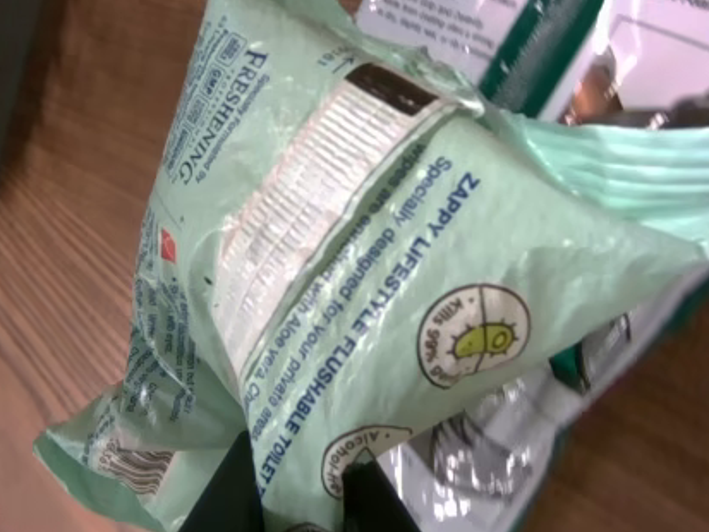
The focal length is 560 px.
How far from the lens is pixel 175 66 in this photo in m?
0.24

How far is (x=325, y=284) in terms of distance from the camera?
0.246ft

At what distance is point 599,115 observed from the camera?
149 millimetres

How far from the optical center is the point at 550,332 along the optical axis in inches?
3.02

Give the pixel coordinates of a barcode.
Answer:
[127, 469]

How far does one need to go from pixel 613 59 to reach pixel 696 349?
0.08 metres

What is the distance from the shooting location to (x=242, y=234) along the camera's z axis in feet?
0.27

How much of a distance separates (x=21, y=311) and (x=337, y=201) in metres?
0.31

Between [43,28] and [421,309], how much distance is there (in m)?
0.32

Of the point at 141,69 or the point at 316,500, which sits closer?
the point at 316,500

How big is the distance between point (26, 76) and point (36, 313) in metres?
0.14

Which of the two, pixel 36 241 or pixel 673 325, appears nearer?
pixel 673 325

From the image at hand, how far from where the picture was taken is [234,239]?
83 mm

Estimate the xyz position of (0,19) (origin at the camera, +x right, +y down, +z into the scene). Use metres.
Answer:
(-0.192, -0.134, 0.280)

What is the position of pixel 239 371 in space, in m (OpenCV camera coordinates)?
(-0.017, 0.015, 0.080)

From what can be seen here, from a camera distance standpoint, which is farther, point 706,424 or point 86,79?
point 86,79

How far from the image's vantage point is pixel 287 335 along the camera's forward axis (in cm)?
7.6

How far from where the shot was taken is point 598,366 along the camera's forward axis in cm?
14.6
